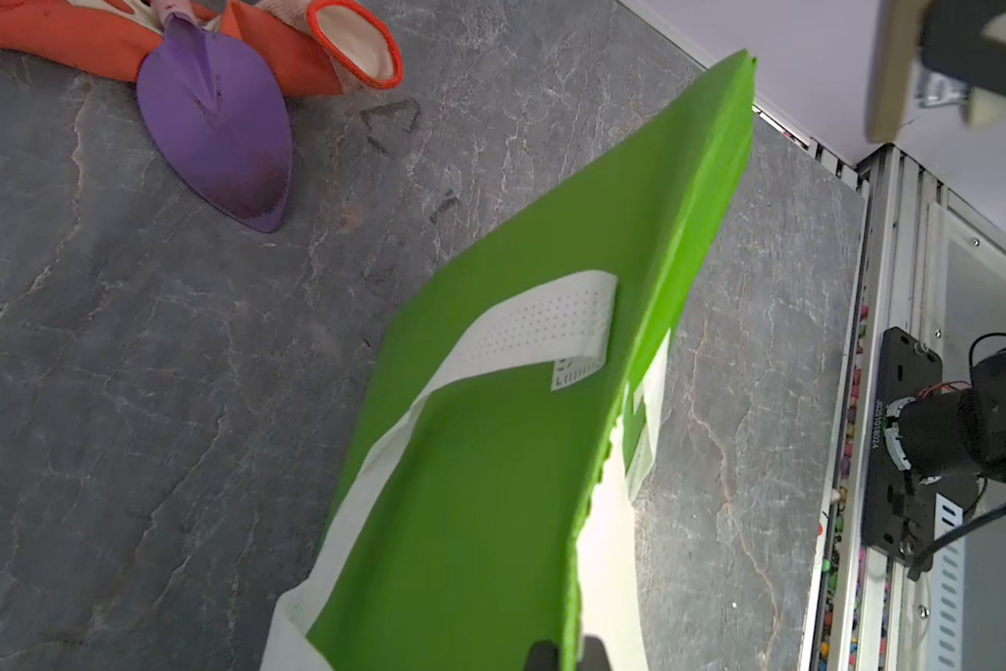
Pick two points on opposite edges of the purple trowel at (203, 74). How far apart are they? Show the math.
True span: about 6.6 cm
Endpoints: (140, 109), (251, 49)
Apparent span = sqrt((251 - 140)^2 + (109 - 49)^2) = 126 px
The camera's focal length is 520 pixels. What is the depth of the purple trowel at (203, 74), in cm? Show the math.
Distance from the camera = focal length * true span / apparent span = 520 * 6.6 / 126 = 27.2 cm
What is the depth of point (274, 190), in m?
0.293
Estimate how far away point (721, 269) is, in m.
0.429
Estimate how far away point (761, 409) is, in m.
0.408
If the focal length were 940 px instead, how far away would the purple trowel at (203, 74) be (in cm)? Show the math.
Distance from the camera = focal length * true span / apparent span = 940 * 6.6 / 126 = 49.2 cm
